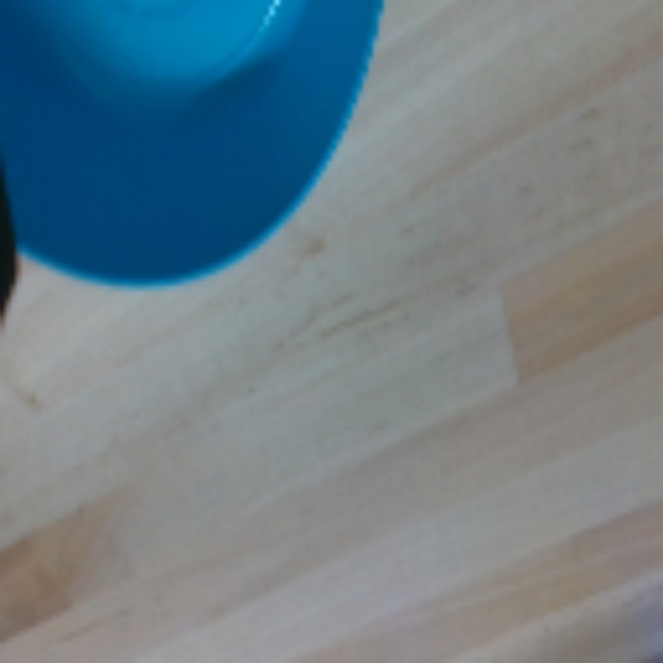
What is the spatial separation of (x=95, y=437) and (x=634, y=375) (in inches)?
7.89

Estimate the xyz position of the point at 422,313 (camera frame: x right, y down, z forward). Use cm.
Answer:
(3.2, -0.4, 22.5)

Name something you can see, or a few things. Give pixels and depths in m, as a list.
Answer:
- blue bowl [163, 116]: 0.184 m

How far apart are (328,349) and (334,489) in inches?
1.99

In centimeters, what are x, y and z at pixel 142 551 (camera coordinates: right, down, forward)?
(-7.9, 6.9, 26.7)

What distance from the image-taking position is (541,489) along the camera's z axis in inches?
10.16

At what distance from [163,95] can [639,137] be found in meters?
0.14

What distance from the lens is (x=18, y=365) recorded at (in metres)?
0.23

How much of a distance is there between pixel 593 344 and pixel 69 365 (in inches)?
7.34

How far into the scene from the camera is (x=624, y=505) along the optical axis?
0.26 meters

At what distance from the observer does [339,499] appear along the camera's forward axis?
258 millimetres

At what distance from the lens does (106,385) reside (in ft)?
0.76

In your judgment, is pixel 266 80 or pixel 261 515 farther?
pixel 261 515

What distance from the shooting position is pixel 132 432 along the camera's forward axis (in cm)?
24.1

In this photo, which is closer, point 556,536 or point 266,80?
point 266,80

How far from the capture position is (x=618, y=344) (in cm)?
23.1

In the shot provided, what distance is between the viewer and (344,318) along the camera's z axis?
0.22 m
